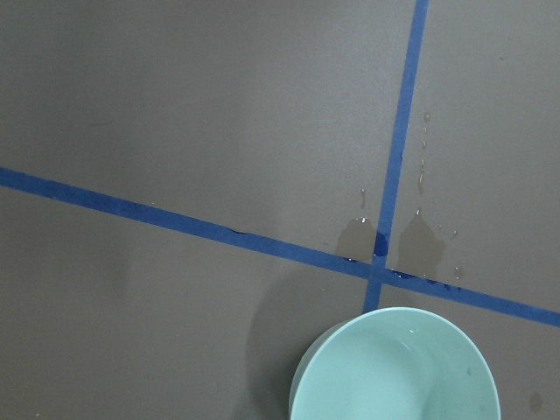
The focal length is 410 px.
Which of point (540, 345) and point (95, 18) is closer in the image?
point (95, 18)

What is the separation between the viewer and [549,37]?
12.70 inches

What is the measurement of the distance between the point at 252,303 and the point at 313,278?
0.041 meters

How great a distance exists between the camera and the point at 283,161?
26.1cm

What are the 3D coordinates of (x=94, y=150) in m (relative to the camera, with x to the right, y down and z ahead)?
(-0.108, -0.036, 0.237)

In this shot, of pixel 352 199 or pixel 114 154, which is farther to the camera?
pixel 352 199

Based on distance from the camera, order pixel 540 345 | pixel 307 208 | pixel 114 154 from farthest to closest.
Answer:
pixel 540 345 → pixel 307 208 → pixel 114 154

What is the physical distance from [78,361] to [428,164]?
250mm

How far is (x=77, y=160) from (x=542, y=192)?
0.319m

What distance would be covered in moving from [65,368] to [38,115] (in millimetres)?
143

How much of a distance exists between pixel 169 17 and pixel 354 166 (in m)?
0.152

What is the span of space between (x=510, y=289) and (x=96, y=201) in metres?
0.278

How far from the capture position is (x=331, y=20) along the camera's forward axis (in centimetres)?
28.2

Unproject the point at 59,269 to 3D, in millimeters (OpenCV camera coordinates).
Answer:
(-123, 32, 225)

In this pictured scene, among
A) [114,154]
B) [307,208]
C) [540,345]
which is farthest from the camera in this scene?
[540,345]

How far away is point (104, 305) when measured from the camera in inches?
8.96

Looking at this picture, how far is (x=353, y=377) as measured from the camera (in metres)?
0.246

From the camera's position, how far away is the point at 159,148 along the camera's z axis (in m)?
0.245

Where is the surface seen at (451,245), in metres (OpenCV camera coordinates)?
(0.117, 0.023, 0.279)

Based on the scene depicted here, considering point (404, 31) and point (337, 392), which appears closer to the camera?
point (337, 392)

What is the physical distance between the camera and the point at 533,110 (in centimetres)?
30.9

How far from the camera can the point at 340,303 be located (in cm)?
25.7

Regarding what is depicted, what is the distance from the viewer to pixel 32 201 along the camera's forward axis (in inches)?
8.92
